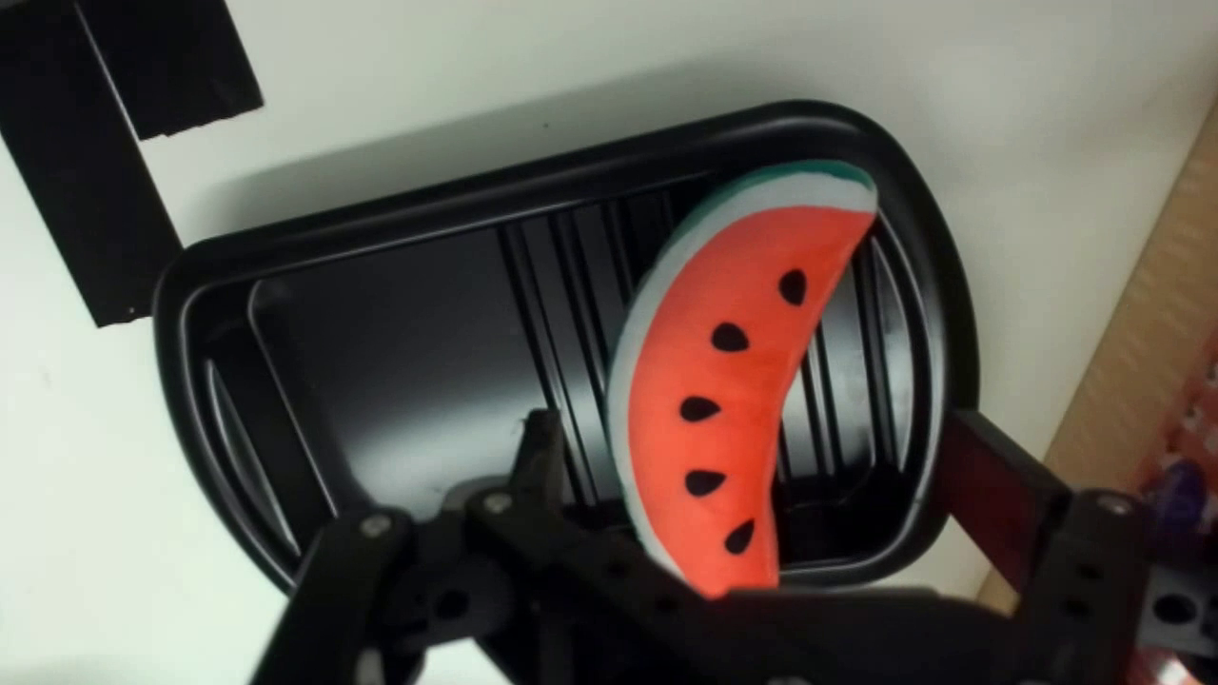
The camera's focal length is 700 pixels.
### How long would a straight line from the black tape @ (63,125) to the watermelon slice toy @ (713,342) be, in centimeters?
about 22.8 cm

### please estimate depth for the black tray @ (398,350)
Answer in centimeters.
about 24.7 cm

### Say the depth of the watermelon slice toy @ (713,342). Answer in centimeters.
about 17.4 cm

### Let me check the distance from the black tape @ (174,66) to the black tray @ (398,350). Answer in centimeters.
about 11.3 cm

